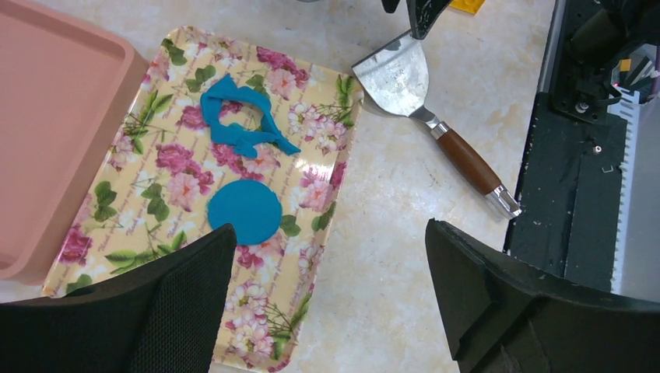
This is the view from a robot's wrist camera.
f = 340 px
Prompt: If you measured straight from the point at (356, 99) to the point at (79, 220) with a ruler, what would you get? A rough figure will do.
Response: around 28 cm

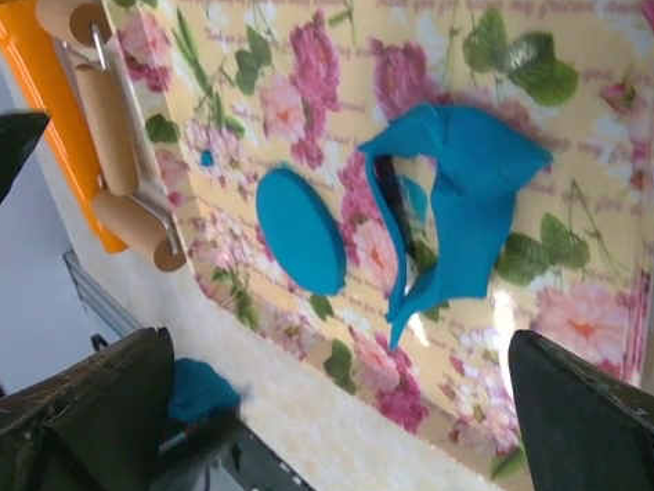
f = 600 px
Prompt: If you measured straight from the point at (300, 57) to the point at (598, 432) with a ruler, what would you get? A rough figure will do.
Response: around 19 cm

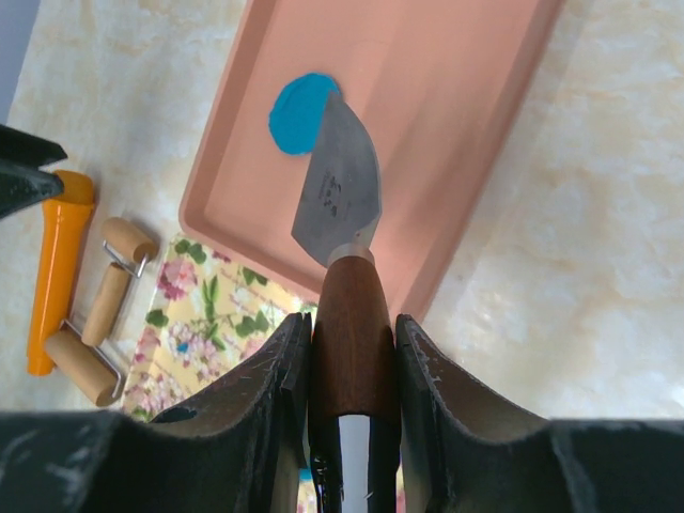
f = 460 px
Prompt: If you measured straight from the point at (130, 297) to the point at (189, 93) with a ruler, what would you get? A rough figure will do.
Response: around 22 cm

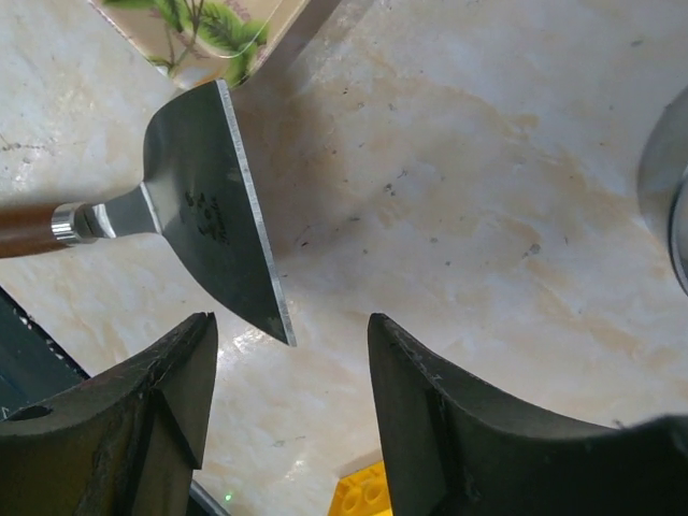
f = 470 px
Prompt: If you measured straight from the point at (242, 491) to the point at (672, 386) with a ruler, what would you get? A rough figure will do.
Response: around 23 cm

